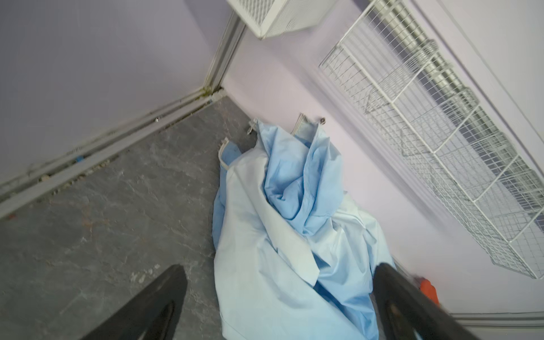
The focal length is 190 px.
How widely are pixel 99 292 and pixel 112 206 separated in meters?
0.106

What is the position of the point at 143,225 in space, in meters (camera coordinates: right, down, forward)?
(-0.206, 0.084, 0.298)

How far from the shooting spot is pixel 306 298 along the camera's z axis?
0.887ft

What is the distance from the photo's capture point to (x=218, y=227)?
353 millimetres

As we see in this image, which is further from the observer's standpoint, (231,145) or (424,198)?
(424,198)

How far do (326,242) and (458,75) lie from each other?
40.8 centimetres

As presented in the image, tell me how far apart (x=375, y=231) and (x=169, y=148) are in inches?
19.82

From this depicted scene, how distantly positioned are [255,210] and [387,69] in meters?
0.408

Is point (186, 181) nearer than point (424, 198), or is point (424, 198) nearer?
point (186, 181)

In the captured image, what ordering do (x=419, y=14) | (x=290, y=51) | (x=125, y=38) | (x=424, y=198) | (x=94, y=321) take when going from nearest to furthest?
(x=94, y=321) < (x=125, y=38) < (x=419, y=14) < (x=290, y=51) < (x=424, y=198)

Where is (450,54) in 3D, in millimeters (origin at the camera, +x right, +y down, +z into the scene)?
(341, -205, 370)

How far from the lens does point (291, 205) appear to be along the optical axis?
32.7 cm

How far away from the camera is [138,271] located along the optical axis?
0.887 ft

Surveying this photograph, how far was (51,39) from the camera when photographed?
0.692ft

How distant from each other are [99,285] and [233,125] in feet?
1.272

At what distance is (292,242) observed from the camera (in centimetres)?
29.6

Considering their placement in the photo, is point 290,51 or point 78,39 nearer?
point 78,39

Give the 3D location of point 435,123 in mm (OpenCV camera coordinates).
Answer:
(380, -97, 452)

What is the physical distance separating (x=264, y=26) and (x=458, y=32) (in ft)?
1.292

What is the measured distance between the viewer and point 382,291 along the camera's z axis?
9.4 cm

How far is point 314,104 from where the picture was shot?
0.545 meters

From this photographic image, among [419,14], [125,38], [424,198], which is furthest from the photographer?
[424,198]

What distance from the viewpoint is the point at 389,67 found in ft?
1.396
